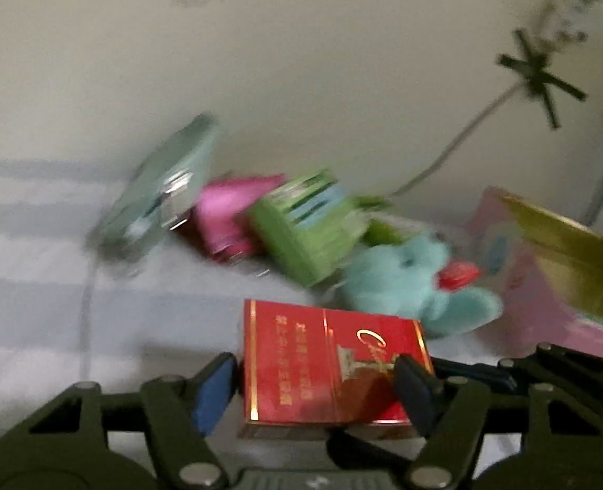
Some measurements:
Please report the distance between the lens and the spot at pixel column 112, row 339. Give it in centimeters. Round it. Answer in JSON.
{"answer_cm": 22}
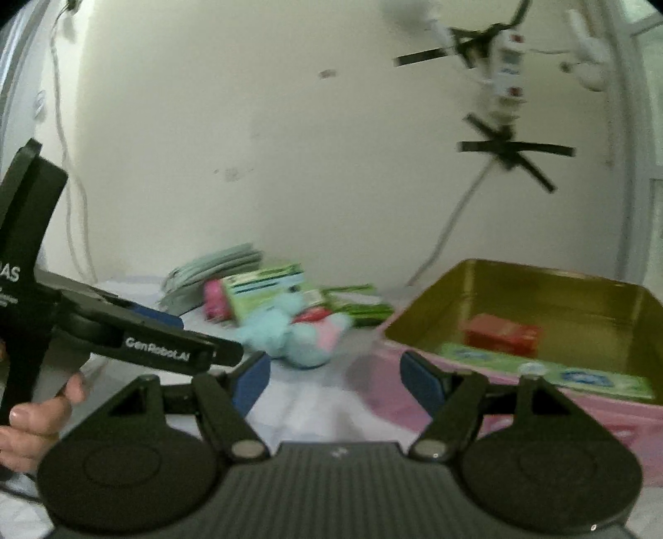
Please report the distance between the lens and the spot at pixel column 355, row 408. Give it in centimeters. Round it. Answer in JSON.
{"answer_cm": 23}
